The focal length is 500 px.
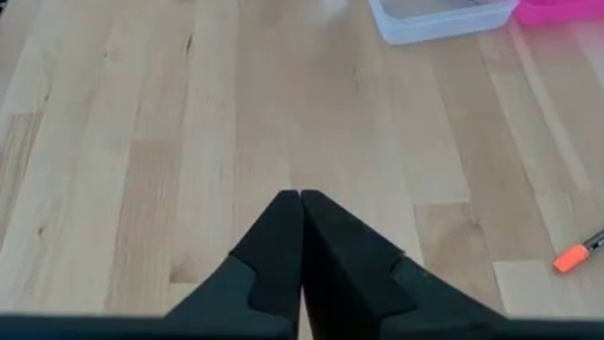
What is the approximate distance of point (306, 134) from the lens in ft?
1.433

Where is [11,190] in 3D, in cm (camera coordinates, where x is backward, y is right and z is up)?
(-40.8, -25.3, -1.8)

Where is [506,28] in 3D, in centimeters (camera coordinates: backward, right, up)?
(-50.4, 20.2, 14.2)

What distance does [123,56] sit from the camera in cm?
49.2

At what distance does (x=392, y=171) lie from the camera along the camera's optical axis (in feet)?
1.366

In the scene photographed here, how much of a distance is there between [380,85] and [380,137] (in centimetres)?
6.0

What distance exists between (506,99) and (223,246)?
0.281 m

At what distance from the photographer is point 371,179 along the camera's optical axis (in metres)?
0.413

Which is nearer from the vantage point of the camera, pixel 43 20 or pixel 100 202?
pixel 100 202

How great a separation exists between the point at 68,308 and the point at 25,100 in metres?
0.226

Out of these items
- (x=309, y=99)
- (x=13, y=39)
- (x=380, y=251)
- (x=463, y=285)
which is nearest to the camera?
(x=380, y=251)

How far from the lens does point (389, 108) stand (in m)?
0.452

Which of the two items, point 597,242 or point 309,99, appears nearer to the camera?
point 597,242

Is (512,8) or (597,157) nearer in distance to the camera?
(597,157)

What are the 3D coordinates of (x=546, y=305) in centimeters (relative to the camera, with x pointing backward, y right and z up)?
(-36.0, 16.3, -9.0)

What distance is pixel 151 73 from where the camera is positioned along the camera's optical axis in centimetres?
47.8

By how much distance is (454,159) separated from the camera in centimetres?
42.3

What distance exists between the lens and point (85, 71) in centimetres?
48.1

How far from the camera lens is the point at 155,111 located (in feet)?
1.483

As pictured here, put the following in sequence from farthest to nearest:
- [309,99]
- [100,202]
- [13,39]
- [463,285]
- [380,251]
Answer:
[13,39] → [309,99] → [100,202] → [463,285] → [380,251]

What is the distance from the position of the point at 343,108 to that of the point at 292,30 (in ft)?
0.382

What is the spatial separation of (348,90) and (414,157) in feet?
0.299

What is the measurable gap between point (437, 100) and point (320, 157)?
122 millimetres
